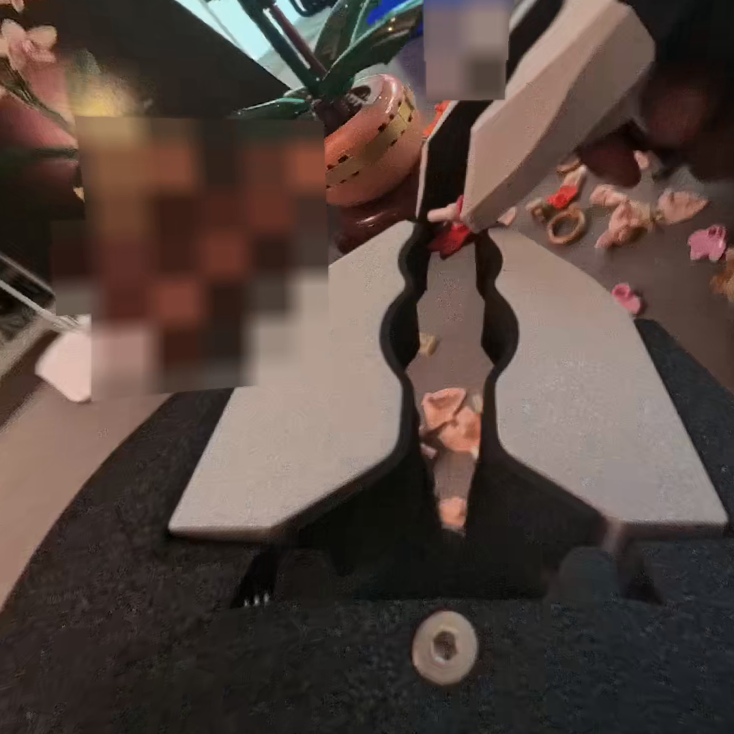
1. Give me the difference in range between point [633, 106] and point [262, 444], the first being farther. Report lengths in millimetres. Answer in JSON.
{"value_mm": 39}
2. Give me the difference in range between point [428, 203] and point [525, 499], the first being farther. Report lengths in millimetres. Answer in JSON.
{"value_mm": 60}
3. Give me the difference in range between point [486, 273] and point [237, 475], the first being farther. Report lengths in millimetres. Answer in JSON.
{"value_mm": 42}
